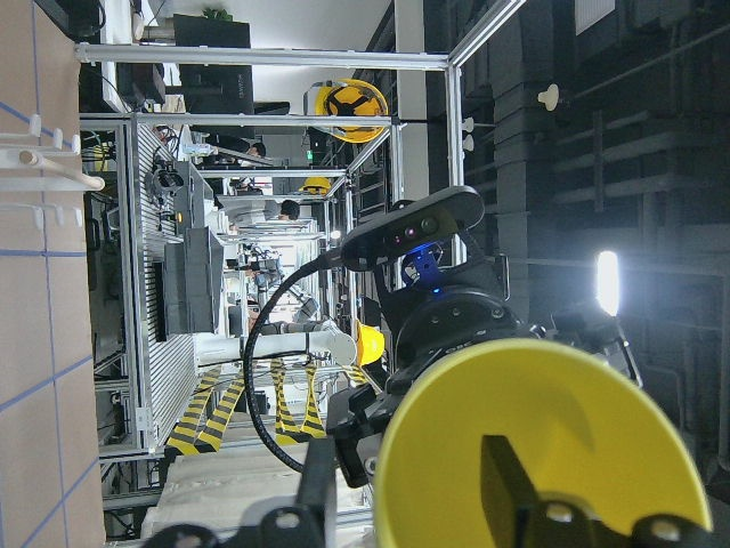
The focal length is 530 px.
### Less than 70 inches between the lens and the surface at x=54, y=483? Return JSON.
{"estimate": true}

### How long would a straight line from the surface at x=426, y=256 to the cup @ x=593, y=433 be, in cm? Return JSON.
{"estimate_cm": 15.7}

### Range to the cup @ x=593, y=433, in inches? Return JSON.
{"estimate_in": 6.9}

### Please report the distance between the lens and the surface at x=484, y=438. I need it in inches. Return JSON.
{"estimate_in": 6.0}

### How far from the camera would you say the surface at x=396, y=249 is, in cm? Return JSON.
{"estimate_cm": 31.9}

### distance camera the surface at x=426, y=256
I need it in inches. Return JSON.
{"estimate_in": 12.3}

